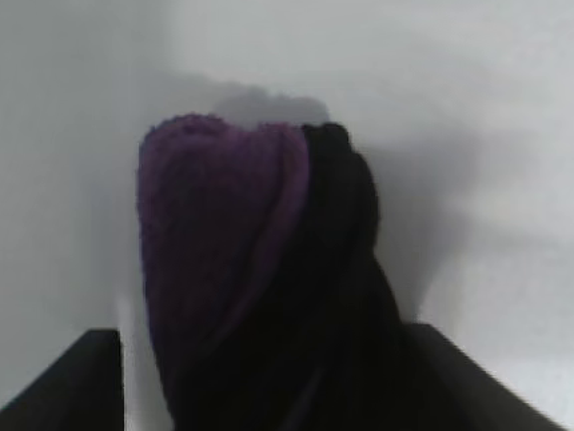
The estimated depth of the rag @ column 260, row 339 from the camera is 10.7cm.
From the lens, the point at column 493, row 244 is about 13.7cm away.
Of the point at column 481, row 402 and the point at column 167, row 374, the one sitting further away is the point at column 167, row 374.
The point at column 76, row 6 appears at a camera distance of 13.4cm.
